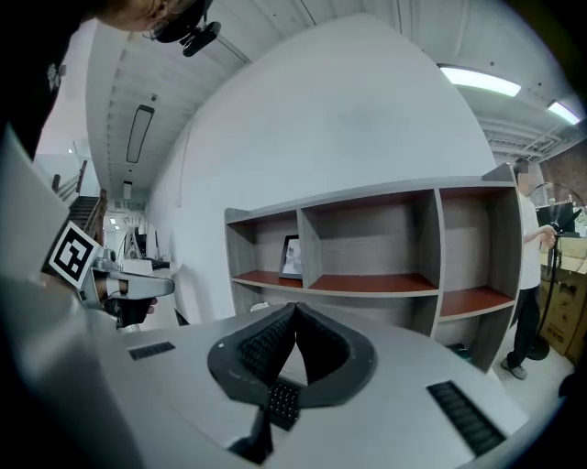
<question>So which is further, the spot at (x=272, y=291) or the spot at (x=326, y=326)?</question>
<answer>the spot at (x=272, y=291)</answer>
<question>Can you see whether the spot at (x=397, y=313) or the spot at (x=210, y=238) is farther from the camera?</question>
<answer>the spot at (x=210, y=238)</answer>
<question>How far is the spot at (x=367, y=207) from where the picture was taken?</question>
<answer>37 cm</answer>
